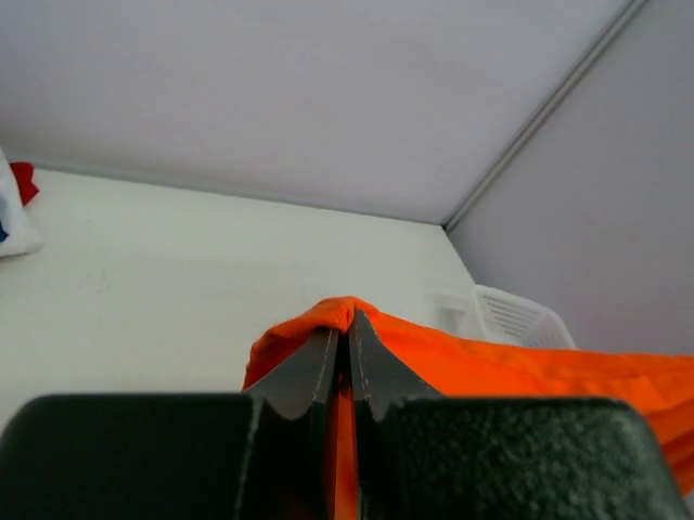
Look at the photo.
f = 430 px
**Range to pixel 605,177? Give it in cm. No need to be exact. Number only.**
91

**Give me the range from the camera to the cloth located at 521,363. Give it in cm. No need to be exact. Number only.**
25

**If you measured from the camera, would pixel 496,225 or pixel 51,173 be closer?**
pixel 51,173

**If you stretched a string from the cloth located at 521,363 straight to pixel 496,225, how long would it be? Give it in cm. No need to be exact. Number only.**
96

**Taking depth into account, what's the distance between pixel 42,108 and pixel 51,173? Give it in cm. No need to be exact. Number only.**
10

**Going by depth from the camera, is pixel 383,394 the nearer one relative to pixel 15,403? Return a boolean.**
True

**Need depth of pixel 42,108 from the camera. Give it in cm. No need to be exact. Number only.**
67

